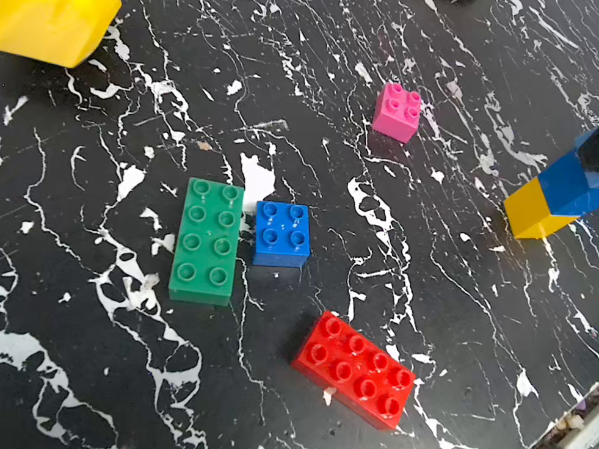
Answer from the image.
How much does the green brick at pixel (213, 206) measure along its longest side (centimetres)?
6

Tell me the width of the green brick at pixel (213, 206) in the real world. Give it in centimetres.
3

What width must the gripper clear to close on the blue brick at pixel (282, 219) (centimetres)?
3

Estimate the true distance between the green brick at pixel (213, 206) and the blue brick at pixel (282, 219). Give it in centimetres.
4

